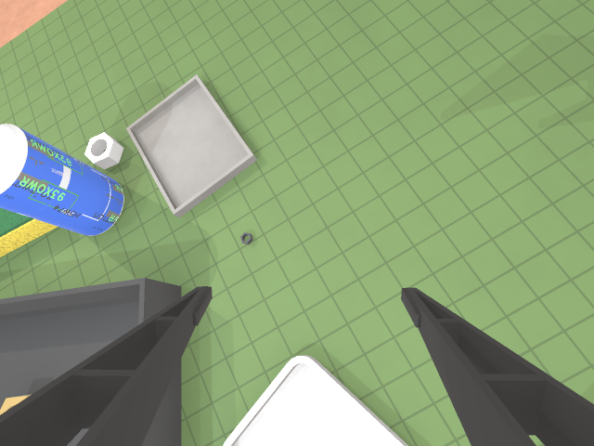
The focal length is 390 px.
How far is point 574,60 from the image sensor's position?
33.3 cm

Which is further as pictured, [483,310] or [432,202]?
[432,202]

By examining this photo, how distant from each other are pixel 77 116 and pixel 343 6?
33.3 centimetres

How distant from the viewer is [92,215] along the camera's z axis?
37.6 cm

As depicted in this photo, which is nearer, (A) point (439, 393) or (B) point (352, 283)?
(A) point (439, 393)

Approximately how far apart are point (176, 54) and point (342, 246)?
0.996ft

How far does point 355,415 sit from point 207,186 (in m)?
0.24

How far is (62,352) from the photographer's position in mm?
379

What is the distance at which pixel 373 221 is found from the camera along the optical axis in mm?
339

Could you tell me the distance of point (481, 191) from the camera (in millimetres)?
323

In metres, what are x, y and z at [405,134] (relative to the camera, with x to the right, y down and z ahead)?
(0.098, -0.080, 0.354)

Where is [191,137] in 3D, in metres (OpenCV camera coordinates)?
(-0.111, -0.090, 0.411)

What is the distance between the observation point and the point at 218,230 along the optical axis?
14.78 inches

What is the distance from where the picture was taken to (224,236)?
0.37m

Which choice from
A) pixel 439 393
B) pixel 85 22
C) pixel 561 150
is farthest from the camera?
pixel 85 22

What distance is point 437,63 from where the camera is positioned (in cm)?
36.5

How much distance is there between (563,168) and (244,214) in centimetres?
27.3
